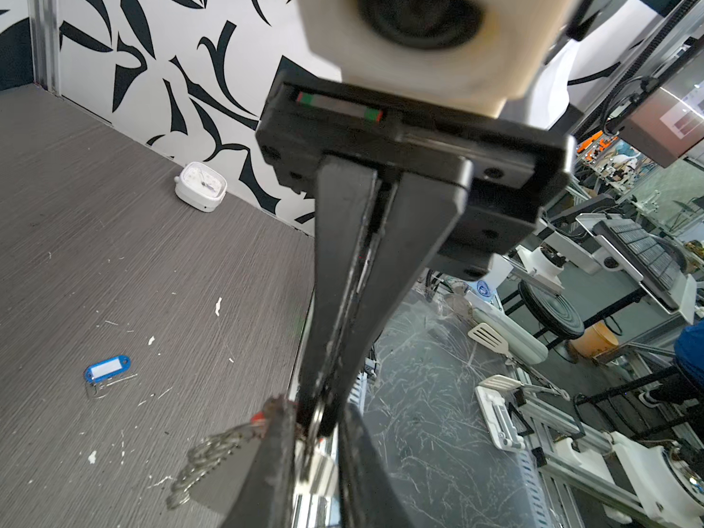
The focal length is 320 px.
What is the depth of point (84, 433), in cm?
35.0
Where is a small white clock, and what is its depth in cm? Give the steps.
Position in the image: (200, 181)
Edges: (180, 173), (221, 200)
Apparent size = sqrt((221 - 180)^2 + (200 - 173)^2) = 49 px
Real size ≈ 9.4 cm
Depth = focal length * real size / apparent size = 320 * 9.4 / 49 = 61.4 cm
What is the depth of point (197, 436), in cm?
39.6
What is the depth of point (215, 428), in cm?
41.0
